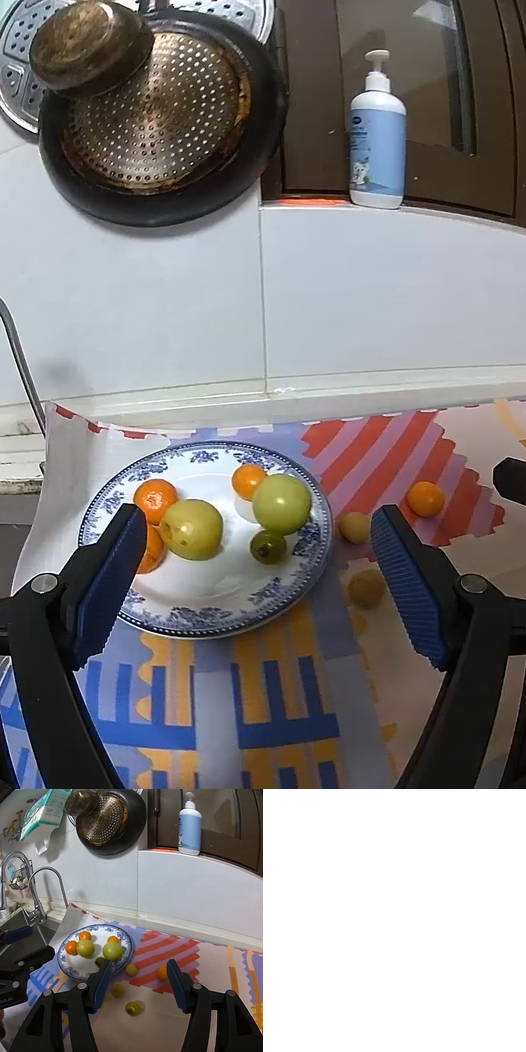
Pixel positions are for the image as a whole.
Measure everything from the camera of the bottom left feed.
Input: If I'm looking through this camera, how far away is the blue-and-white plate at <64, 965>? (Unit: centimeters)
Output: 27.5
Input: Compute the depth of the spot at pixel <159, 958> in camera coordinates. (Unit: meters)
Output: 0.304
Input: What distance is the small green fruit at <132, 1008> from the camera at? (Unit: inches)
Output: 7.0
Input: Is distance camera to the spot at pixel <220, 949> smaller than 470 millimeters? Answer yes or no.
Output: Yes.
